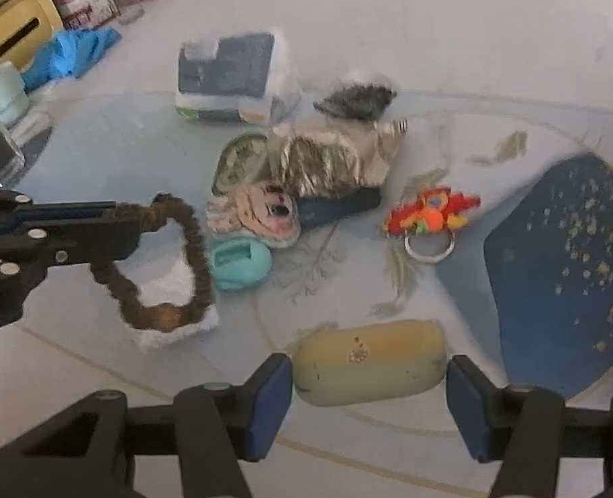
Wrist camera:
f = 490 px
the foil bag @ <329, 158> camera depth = 11.8 inches
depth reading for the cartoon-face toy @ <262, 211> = 12.0 inches
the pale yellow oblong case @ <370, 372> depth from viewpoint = 5.8 inches
